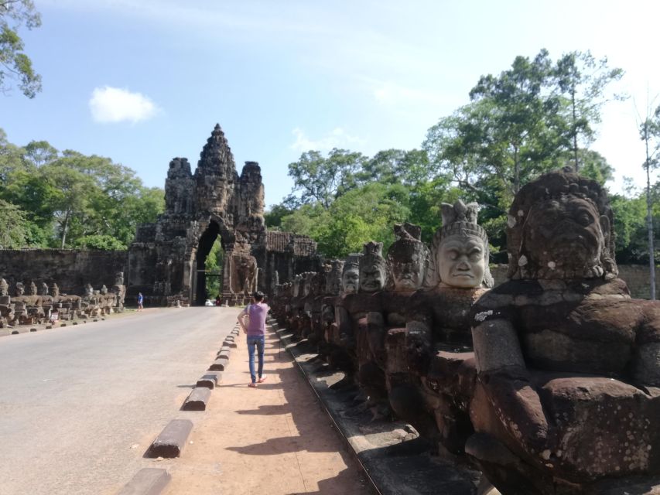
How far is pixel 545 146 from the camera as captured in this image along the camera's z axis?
1094 inches

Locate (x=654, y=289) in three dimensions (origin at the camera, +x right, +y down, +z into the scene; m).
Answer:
(13.90, 1.81, 21.53)

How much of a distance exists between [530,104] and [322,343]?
2543 cm

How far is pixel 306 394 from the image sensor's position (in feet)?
23.4

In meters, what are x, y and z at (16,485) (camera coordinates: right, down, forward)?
(-2.20, 1.67, 3.53)

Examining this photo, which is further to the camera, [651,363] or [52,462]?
[52,462]

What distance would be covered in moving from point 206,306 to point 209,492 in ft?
119

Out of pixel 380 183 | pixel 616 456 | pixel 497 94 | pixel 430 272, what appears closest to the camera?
pixel 616 456

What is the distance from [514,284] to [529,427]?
856 millimetres

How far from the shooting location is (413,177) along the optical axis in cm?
4891

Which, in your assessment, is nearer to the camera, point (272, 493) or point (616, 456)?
point (616, 456)

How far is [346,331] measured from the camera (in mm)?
5828

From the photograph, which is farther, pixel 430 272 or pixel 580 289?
pixel 430 272

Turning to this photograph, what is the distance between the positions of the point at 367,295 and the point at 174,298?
112 feet

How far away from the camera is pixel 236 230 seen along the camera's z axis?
4097 cm

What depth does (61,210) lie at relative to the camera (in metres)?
51.5

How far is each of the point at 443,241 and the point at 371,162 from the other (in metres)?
59.6

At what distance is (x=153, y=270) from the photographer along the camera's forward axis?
40656mm

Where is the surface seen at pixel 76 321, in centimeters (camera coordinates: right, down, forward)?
(-1022, 298, 2028)

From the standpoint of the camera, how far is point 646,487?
207 cm

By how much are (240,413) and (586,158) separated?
3505 centimetres

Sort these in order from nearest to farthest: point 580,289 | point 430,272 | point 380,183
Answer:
point 580,289
point 430,272
point 380,183

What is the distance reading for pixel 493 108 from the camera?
30.7 meters
